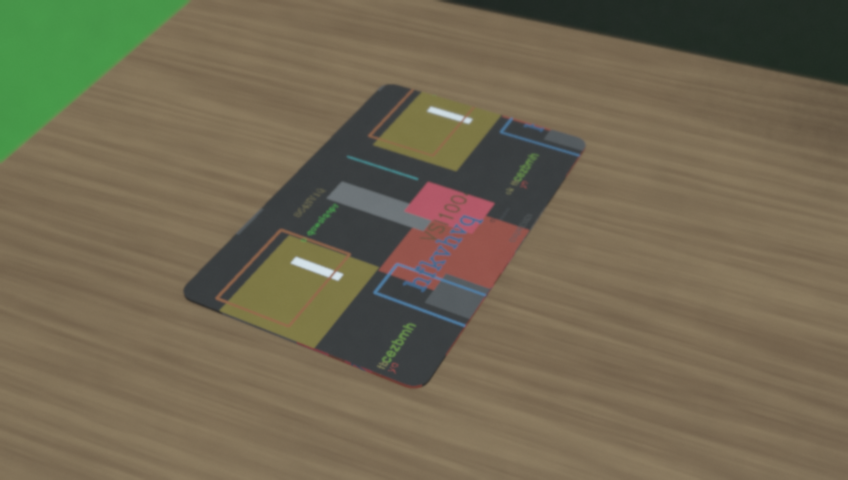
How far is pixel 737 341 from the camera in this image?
20.5cm

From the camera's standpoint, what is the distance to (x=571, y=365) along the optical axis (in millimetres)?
200

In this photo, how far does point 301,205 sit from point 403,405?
0.195 ft

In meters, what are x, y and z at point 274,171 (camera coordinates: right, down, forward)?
(-0.034, -0.015, 0.244)

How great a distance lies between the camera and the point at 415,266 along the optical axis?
219mm

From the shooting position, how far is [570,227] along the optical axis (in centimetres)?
23.0

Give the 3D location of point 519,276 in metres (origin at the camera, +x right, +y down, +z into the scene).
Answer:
(0.019, 0.007, 0.219)

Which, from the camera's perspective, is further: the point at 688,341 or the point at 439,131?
the point at 439,131

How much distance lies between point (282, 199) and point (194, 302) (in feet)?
0.113

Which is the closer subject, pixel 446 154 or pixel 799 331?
pixel 799 331

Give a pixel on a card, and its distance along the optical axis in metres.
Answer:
[390, 233], 0.227 metres

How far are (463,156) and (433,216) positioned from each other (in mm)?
22

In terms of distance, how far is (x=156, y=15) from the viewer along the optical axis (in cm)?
166.7

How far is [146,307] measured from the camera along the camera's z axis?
21.1 cm

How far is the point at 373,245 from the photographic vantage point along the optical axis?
0.735ft

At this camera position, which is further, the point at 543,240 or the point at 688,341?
the point at 543,240

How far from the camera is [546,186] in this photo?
0.239 m

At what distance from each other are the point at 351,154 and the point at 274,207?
0.081 feet
